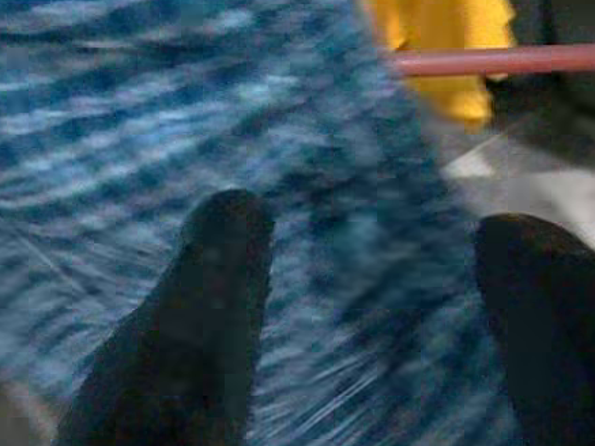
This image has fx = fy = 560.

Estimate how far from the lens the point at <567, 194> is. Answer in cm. 93.3
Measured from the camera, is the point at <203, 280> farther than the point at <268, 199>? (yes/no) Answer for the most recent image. no
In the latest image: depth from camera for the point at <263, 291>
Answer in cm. 8.4
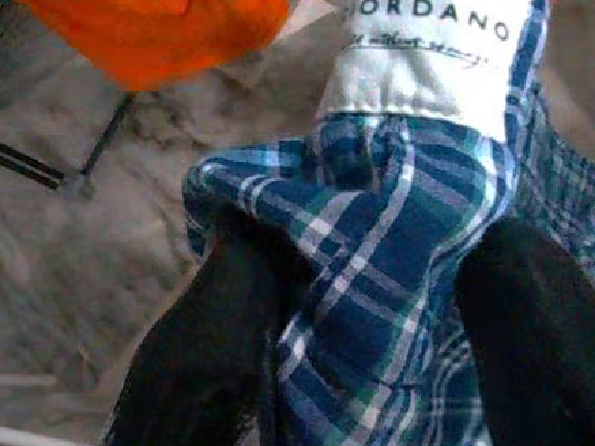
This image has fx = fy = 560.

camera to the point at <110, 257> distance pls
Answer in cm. 107.5
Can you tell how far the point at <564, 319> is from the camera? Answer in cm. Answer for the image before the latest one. 6.5
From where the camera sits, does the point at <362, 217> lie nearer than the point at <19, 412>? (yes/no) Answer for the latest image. yes
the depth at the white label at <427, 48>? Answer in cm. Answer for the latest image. 7.7
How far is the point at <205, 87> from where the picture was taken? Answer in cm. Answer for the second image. 111.8
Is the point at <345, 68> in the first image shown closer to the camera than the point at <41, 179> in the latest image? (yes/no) yes
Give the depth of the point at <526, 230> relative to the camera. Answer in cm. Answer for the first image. 8.4
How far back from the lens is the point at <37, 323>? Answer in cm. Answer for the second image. 110.5
